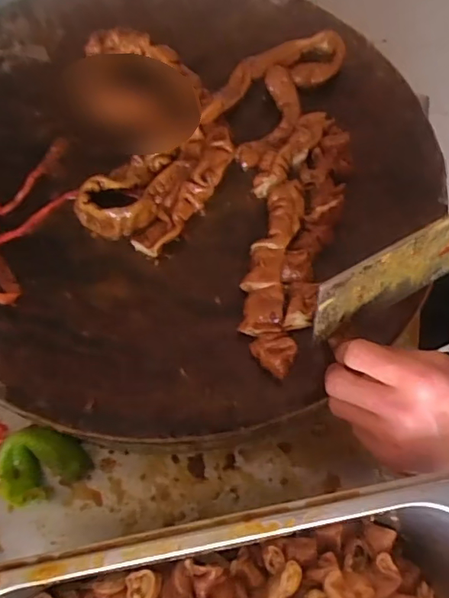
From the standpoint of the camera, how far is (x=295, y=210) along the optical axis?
15.53 inches

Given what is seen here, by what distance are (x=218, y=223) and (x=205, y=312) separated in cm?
7.6

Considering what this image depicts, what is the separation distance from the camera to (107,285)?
38.8 centimetres

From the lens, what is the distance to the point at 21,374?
0.363 metres

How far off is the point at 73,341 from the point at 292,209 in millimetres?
192

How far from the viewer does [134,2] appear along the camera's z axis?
0.503 m

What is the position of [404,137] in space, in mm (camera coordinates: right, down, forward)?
(160, -144, 446)

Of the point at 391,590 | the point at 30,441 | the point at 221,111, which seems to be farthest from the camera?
the point at 221,111

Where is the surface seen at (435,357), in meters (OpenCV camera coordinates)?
(0.135, 0.038, 0.315)

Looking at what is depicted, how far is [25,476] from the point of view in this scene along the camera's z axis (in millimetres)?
398

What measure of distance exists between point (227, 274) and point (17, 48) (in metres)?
0.298

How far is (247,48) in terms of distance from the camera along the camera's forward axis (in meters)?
0.499

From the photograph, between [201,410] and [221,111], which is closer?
[201,410]

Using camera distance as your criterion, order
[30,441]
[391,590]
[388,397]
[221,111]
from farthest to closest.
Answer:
[221,111]
[30,441]
[391,590]
[388,397]

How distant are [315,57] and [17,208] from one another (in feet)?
0.977

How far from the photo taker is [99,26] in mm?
493

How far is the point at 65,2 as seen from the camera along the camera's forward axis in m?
0.499

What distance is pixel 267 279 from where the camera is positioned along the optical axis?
1.221ft

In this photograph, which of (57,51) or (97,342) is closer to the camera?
(97,342)

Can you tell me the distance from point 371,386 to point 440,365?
4.5 centimetres

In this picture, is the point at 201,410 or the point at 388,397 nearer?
the point at 388,397

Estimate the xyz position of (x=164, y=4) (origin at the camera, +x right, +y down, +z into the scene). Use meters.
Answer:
(-0.059, -0.290, 0.509)

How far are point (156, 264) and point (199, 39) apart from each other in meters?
0.248
